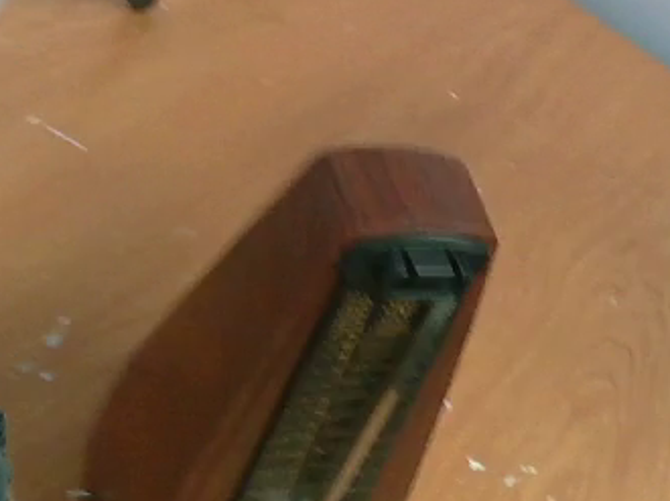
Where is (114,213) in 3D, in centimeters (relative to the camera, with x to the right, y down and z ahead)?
(-10.7, -1.8, 39.1)

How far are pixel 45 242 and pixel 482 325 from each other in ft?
0.728

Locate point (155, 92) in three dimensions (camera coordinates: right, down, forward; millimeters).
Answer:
(-103, -91, 452)

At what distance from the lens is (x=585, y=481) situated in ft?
1.264

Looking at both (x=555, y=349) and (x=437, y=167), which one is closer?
(x=437, y=167)

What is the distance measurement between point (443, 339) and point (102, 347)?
19.8cm

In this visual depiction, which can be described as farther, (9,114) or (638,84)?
(638,84)

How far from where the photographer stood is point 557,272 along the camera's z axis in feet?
1.545

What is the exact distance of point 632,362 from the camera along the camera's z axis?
0.445 metres

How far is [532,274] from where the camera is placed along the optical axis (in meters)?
0.462

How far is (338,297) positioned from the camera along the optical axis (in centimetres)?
17.1

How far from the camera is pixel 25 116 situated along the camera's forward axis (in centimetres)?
41.0

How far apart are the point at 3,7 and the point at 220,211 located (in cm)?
18.4

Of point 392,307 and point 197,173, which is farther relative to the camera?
point 197,173

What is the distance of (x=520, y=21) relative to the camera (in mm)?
653

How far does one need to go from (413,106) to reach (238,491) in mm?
360

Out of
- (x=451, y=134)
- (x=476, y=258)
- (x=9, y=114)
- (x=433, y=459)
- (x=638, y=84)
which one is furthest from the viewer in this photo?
(x=638, y=84)

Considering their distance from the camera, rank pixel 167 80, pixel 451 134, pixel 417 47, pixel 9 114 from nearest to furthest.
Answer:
pixel 9 114, pixel 167 80, pixel 451 134, pixel 417 47

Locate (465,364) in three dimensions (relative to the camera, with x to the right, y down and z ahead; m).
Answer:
(0.066, 0.056, 0.405)

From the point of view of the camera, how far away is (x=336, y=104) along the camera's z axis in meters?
0.500

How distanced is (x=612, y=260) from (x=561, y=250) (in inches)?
1.48

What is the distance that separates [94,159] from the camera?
40.7 centimetres

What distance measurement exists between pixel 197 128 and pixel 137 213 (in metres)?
0.074
